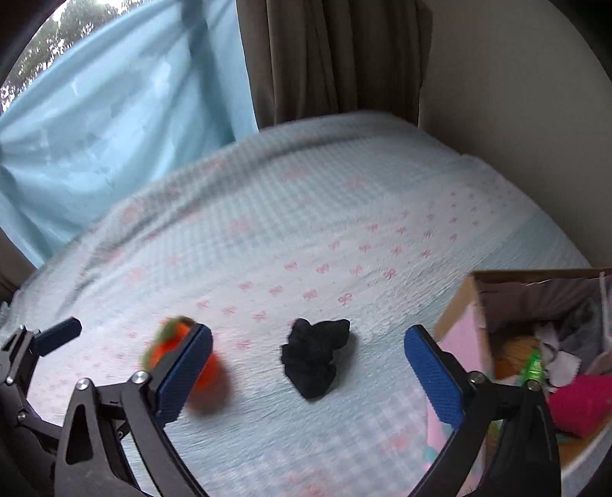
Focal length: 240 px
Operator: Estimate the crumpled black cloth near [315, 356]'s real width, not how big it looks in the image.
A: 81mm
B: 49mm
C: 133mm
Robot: B: 49mm
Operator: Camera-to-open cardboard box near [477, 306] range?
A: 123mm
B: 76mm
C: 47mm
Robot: A: 123mm
